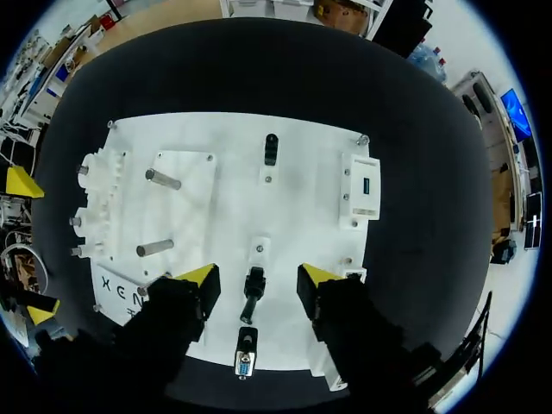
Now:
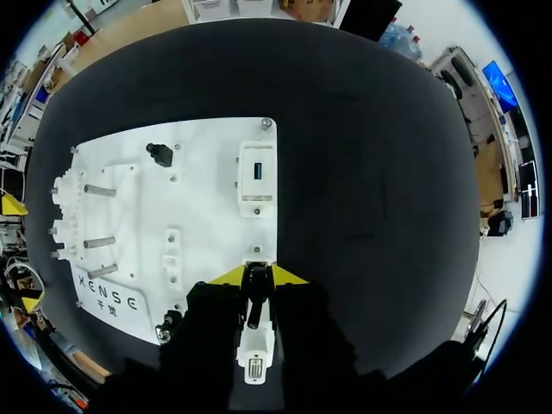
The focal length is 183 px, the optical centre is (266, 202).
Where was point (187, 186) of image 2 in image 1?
[283, 190]
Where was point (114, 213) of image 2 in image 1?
[173, 210]
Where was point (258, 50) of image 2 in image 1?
[337, 61]
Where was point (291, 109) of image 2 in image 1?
[375, 128]
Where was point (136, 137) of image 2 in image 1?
[209, 123]
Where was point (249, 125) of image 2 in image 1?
[343, 136]
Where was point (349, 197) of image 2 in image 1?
[414, 216]
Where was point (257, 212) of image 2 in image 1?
[355, 225]
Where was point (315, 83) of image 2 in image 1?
[389, 106]
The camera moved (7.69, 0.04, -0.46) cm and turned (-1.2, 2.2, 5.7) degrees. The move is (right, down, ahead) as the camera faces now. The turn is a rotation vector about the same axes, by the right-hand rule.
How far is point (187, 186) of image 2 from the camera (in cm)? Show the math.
Same point in image 1: (283, 190)
Lens distortion: too large to triangulate
Depth by eye ≈ 15.1 cm
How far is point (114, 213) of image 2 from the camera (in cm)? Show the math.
Same point in image 1: (173, 210)
Lens distortion: too large to triangulate
Depth by eye ≈ 14.3 cm
